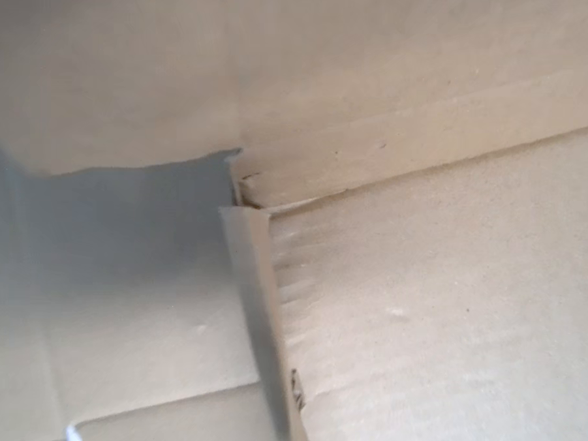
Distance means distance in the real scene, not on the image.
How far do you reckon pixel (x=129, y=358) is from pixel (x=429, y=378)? 12.7 centimetres
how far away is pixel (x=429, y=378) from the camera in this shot 18.6 centimetres
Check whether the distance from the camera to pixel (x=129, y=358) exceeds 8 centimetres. yes
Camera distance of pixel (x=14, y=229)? 17.5 centimetres
